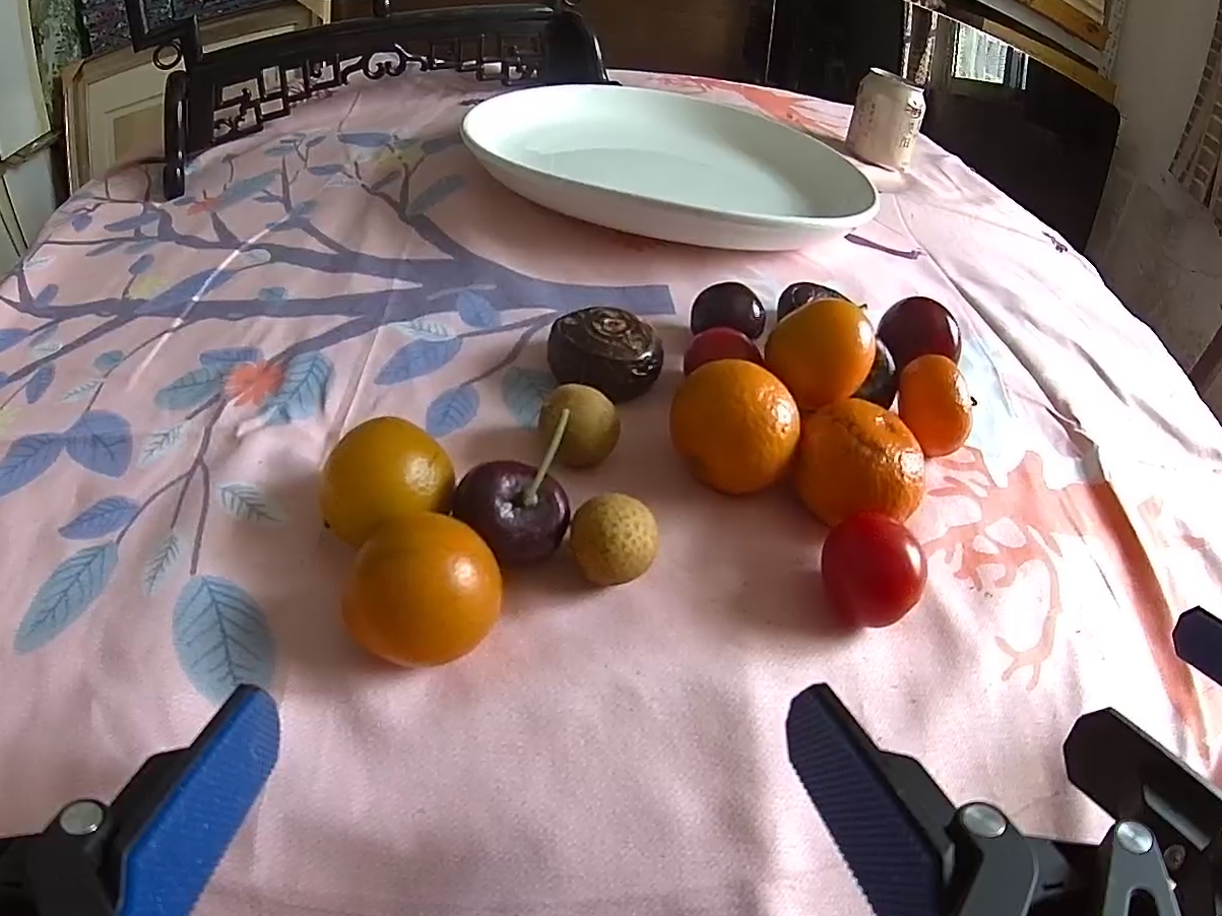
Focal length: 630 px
Question: How wide is the orange at pixel (734, 421), for grasping purposes? A rough figure will do.
Answer: 0.04 m

Question: In terms of distance to the camera, which is greater: the red tomato at pixel (871, 554) or the white oval plate at pixel (661, 165)?
Answer: the white oval plate

Question: dist the red tomato at pixel (871, 554) to the orange at pixel (734, 421)? A rough figure will do.
Answer: 0.05 m

